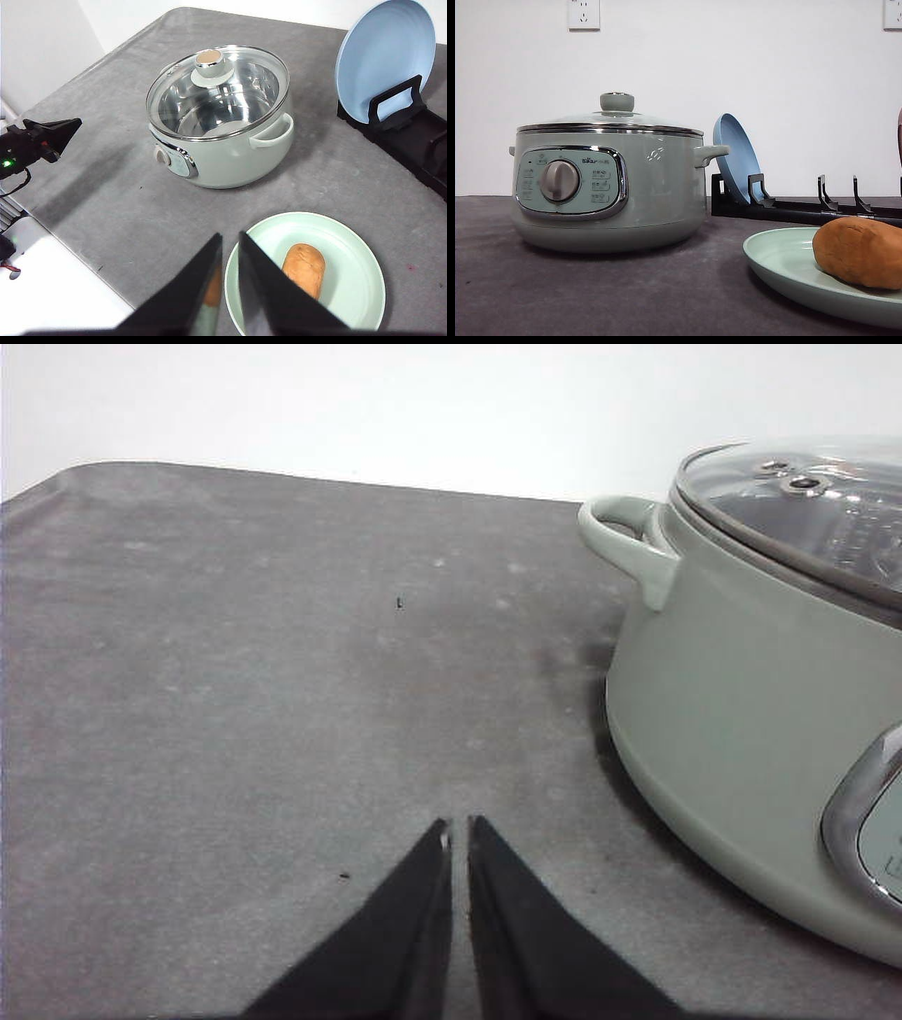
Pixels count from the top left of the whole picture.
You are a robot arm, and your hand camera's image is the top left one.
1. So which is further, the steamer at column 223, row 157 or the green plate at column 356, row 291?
The steamer
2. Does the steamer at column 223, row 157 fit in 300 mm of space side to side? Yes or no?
Yes
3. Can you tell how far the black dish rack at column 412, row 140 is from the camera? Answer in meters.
0.536 m
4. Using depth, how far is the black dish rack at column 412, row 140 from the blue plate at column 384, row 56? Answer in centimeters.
14.9 cm
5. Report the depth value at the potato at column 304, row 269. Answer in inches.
15.3 in
